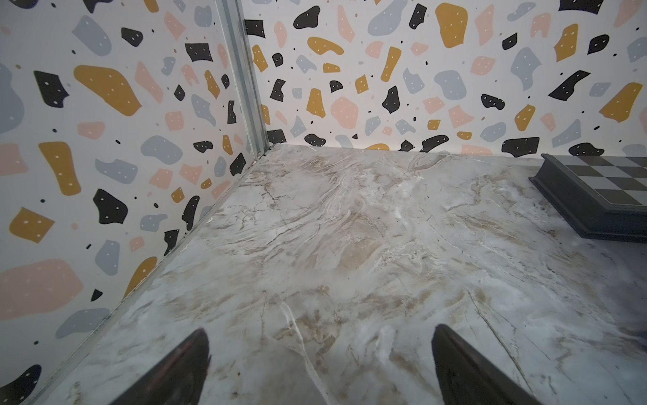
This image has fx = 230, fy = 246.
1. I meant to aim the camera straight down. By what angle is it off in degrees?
54°
